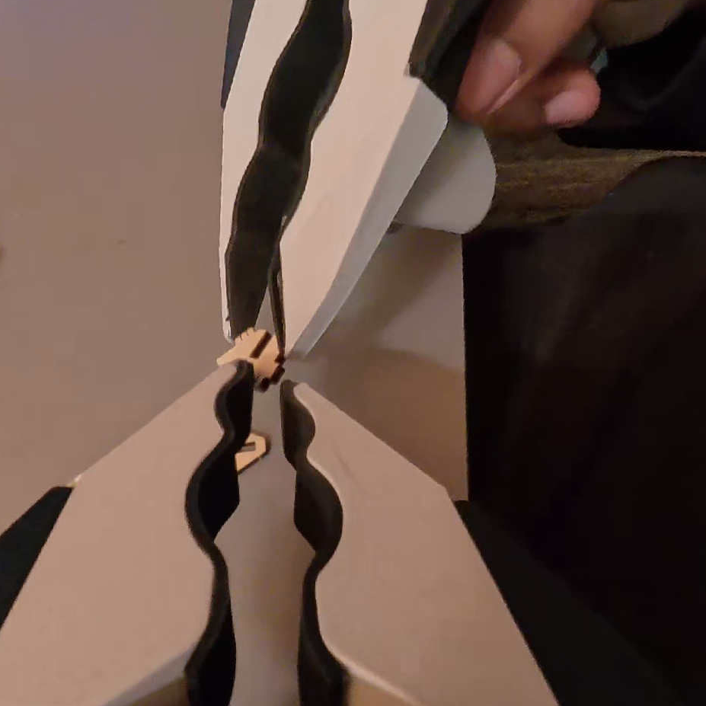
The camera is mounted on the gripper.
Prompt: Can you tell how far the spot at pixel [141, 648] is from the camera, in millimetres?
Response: 64 millimetres

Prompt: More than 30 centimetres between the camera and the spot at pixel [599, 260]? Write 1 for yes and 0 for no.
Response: 0

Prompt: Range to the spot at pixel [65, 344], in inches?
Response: 8.3 inches

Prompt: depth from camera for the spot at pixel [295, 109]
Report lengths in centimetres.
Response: 17.3 centimetres

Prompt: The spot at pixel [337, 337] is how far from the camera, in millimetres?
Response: 205 millimetres

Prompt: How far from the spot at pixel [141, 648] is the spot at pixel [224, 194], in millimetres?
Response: 129 millimetres

